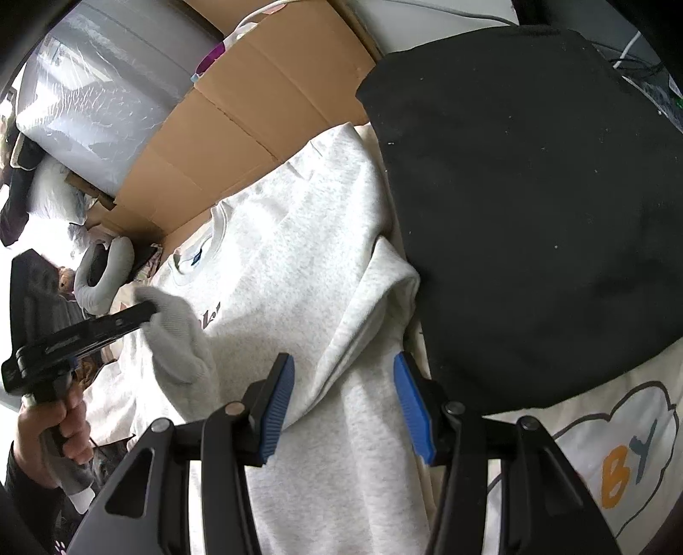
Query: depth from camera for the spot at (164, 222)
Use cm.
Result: Somewhere near 61.3 centimeters.
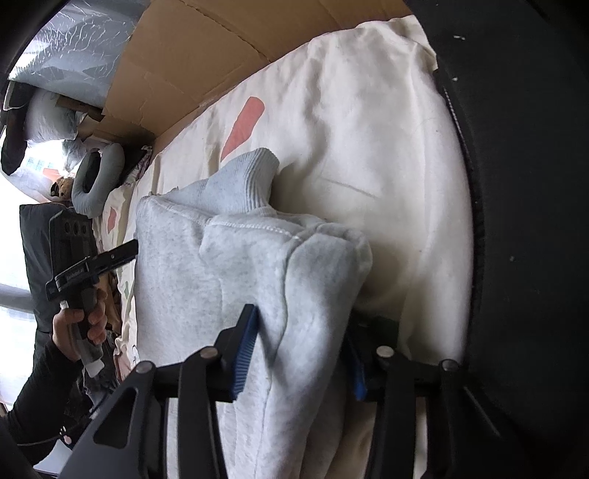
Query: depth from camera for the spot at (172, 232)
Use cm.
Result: Somewhere near 16.2 centimeters.
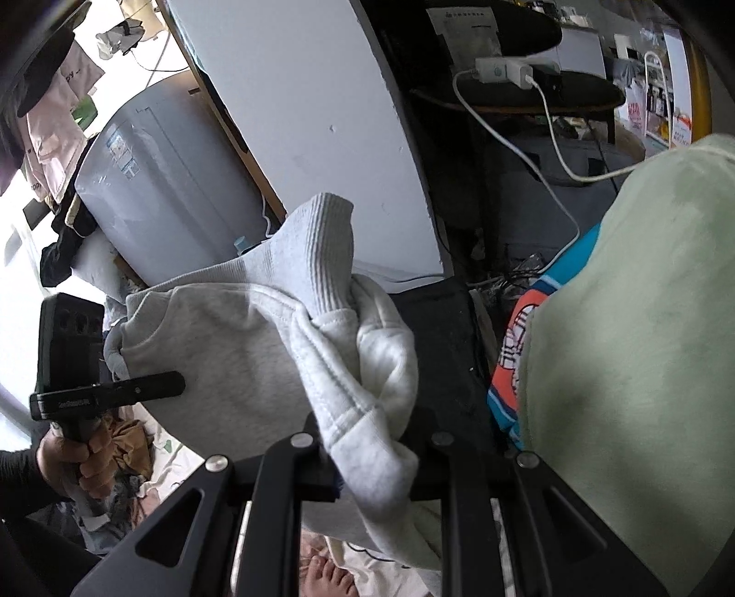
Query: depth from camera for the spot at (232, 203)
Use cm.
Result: Somewhere near 73.3 centimeters.
